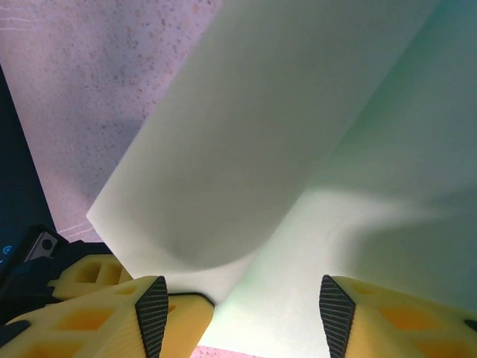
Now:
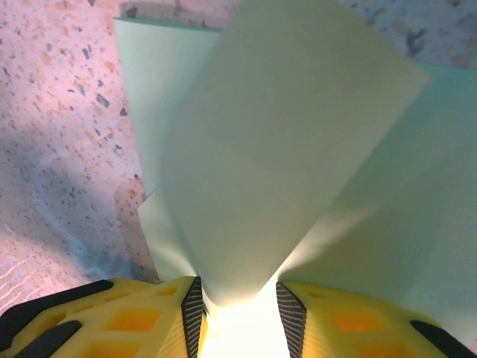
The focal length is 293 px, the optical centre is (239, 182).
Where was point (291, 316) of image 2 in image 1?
on the gripper
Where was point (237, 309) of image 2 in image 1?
[282, 244]
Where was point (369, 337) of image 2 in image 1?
on the gripper
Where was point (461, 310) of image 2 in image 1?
out of view
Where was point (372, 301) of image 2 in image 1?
on the gripper
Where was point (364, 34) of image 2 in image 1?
out of view
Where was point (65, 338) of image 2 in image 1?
on the gripper
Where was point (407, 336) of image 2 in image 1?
on the gripper
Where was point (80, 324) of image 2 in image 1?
on the gripper
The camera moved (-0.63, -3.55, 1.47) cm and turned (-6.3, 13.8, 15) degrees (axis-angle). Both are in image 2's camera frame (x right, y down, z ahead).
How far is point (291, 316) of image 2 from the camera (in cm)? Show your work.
Match in image 1: it moves with the camera, so can't triangulate
Depth by eye ≈ 8.5 cm
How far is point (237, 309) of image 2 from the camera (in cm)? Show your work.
Match in image 1: (282, 244)
Lens distortion: small
With the camera's turn undone = (282, 244) rotated by (6.3, -13.8, -15) degrees = (222, 207)
Shift in y = 207 − 309 = -102 px
Pixels from centre = 207 − 182 = 25 px
Depth = (focal length × move down − pixels from centre × move ahead) / shift = (293 × (-3.55) − 25 × 1.47) / (-102) = (-1040.15 − 36.75) / (-102) = -1076.9 / (-102) = 10.6 cm
